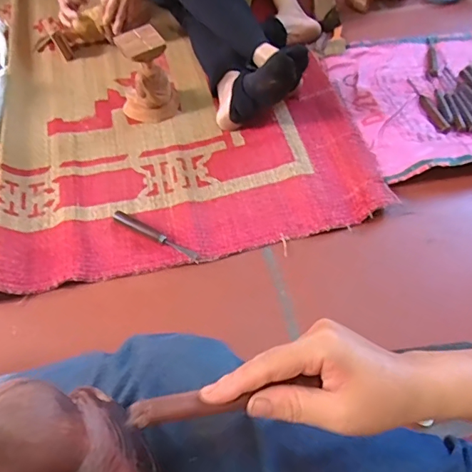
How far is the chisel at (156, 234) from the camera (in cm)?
78.1
